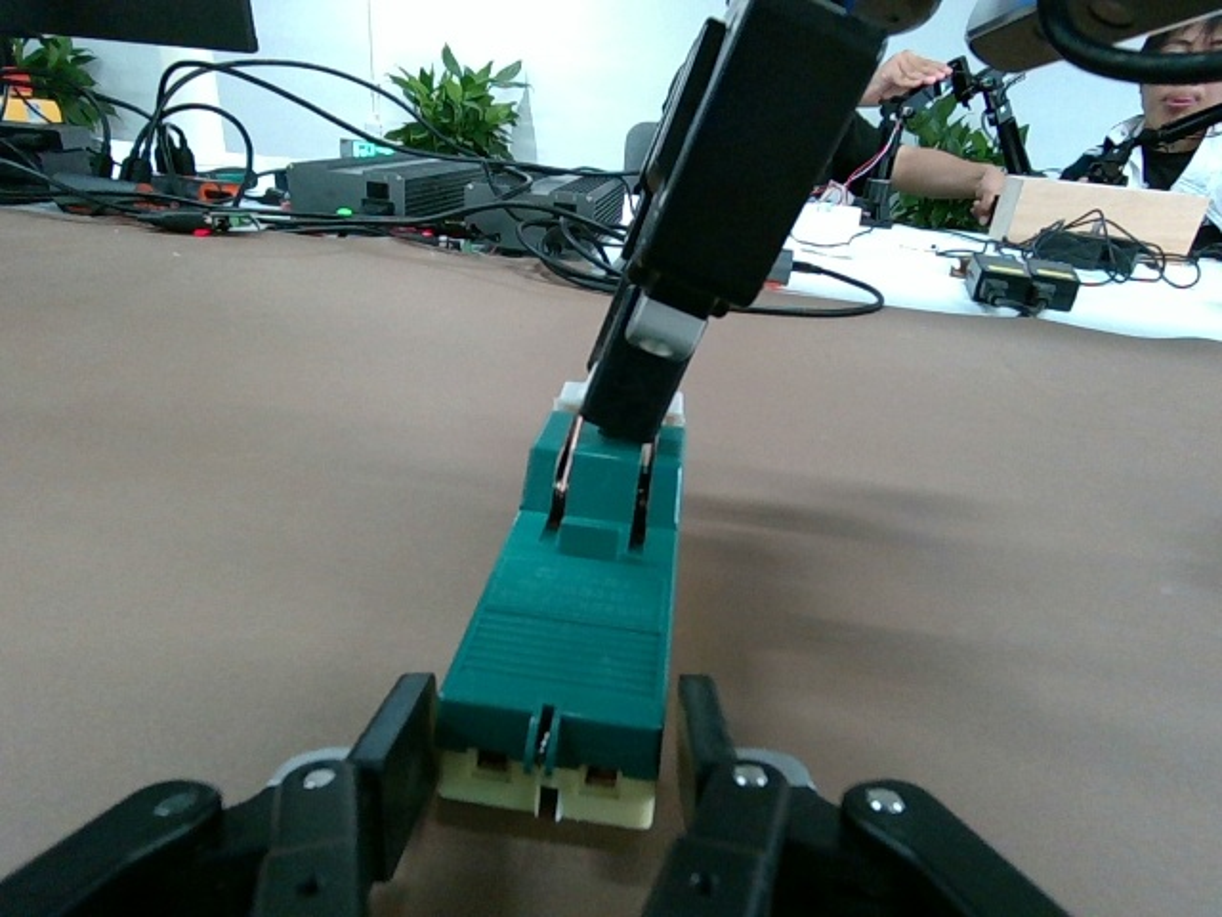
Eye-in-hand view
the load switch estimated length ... 0.098 m
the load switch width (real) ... 0.042 m
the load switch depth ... 0.157 m
